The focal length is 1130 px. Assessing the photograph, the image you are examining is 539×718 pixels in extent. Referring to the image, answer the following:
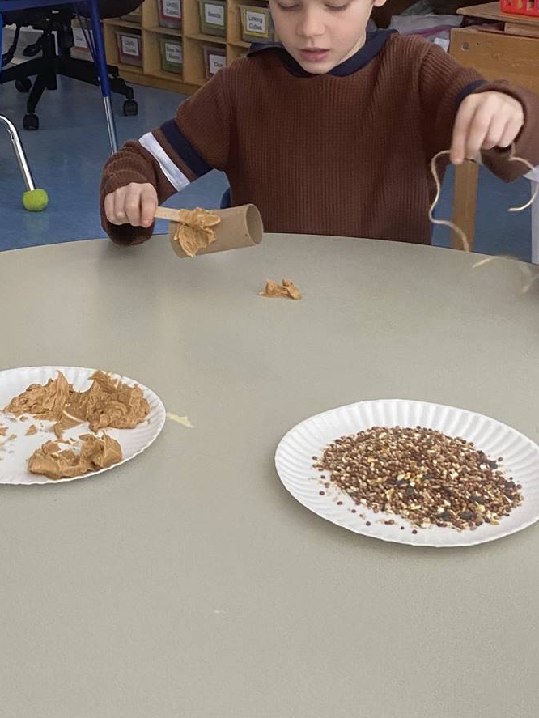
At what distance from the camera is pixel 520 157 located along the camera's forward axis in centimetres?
145

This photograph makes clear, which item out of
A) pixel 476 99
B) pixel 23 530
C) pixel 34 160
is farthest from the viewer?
pixel 34 160

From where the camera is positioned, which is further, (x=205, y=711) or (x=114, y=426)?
(x=114, y=426)

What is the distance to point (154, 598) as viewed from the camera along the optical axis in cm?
78

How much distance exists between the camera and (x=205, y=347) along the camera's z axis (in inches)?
46.1

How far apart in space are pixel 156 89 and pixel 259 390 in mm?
4591

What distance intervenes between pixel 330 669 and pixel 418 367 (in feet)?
1.56

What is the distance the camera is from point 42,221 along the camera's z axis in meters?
3.71

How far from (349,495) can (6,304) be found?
1.84 feet

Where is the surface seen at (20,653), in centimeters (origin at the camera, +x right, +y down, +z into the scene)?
(-16, 19, 72)

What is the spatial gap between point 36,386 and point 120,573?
301 millimetres

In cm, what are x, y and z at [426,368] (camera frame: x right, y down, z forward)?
(15, 1, 114)

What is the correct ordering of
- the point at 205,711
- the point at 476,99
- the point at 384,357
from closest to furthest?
the point at 205,711, the point at 384,357, the point at 476,99

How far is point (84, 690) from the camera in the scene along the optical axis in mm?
690

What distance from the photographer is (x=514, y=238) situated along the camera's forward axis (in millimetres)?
3613

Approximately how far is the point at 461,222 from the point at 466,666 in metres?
2.59

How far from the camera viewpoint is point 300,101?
1.68 m

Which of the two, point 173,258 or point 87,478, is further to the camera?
point 173,258

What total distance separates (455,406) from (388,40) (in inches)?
32.1

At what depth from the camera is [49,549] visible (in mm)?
831

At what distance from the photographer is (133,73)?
5.58 m

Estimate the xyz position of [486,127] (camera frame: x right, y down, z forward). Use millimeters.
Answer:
(260, -279, 1396)

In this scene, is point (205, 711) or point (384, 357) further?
point (384, 357)
